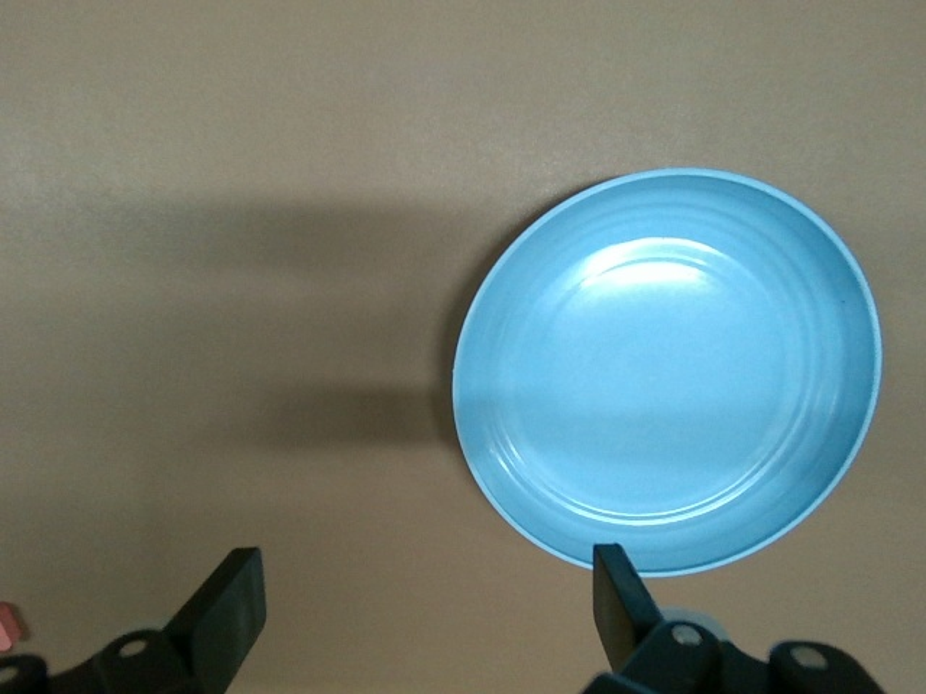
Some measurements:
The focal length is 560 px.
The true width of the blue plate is nineteen centimetres.
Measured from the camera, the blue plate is twenty-eight centimetres away.
